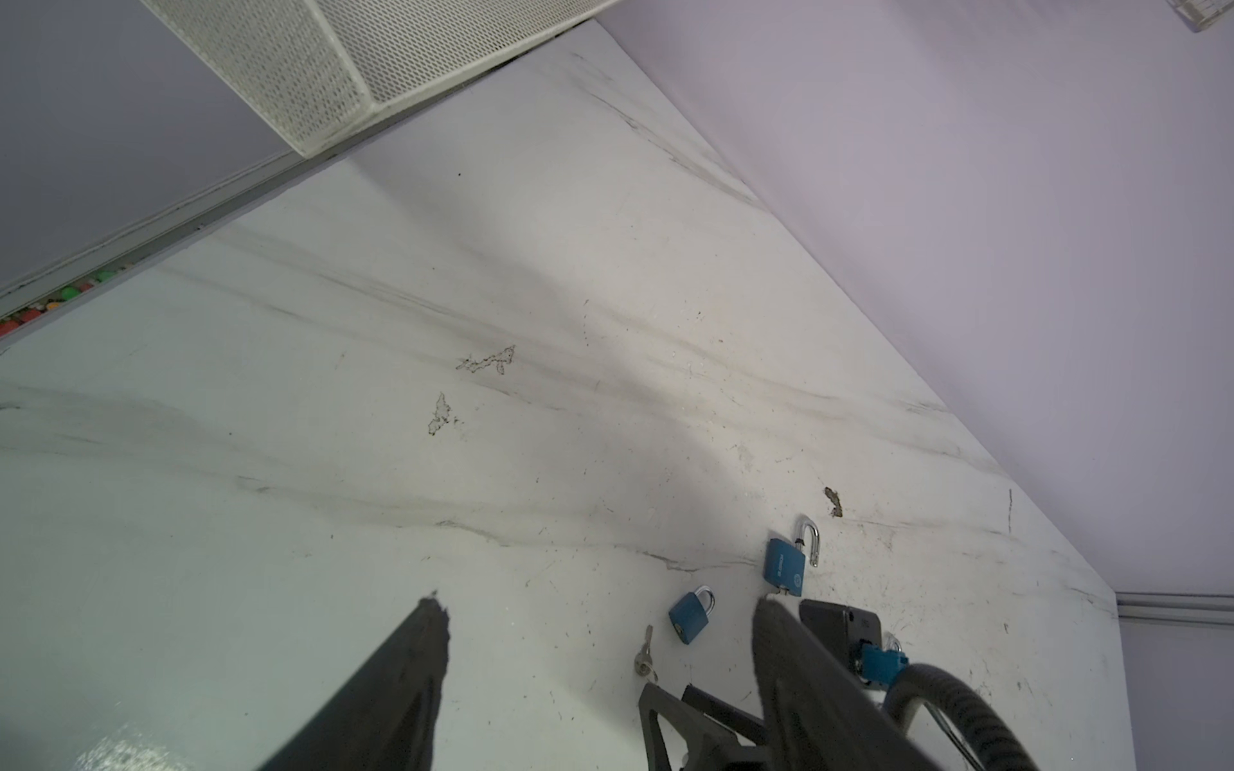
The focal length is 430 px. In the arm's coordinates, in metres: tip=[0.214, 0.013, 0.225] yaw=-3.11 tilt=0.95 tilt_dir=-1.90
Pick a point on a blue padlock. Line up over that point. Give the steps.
Blue padlock: pixel (786, 555)
Where the gripper would land: (445, 597)
Error right in the image ~ 0.283 m
Error up in the image ~ 0.025 m
Image right, in the arm's axes = (cos(yaw), sin(yaw)) = (cos(-3.11), sin(-3.11)) = (-1.000, -0.032)
Image up, in the arm's axes = (-sin(yaw), cos(yaw)) = (0.032, -1.000)
Move = error right * image right + error up * image up = 0.283 * (-1.000, -0.032) + 0.025 * (0.032, -1.000) = (-0.282, -0.034) m
Target = tip + move = (0.214, 0.013) + (-0.282, -0.034) = (-0.068, -0.021) m
Distance to move = sqrt((-0.282)**2 + (-0.034)**2) = 0.284 m
Lined up before moving (within 0.02 m)? 0.284 >= 0.02, so no
